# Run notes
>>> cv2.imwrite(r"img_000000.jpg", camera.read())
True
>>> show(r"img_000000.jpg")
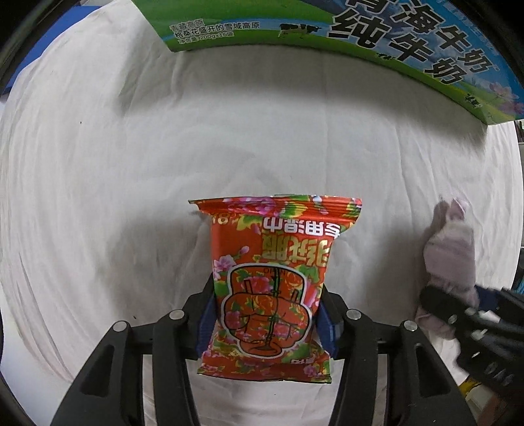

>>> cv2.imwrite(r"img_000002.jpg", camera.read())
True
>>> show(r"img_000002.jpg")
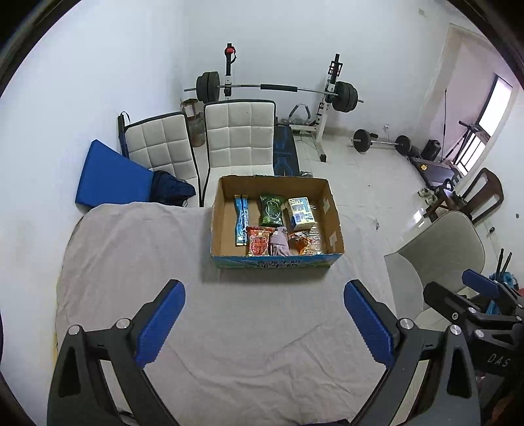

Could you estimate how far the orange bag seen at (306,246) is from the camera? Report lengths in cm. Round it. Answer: 53
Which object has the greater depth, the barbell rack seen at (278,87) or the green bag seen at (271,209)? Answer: barbell rack
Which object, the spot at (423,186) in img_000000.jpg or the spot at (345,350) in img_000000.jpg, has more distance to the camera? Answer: spot at (423,186) in img_000000.jpg
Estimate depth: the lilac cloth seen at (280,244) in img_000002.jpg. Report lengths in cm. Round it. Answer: 54
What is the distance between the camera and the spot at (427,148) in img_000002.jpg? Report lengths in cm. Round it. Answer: 216
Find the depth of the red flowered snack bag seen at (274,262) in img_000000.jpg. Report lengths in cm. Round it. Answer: 9
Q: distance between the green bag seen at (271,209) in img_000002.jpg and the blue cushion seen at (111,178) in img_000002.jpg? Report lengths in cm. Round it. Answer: 73
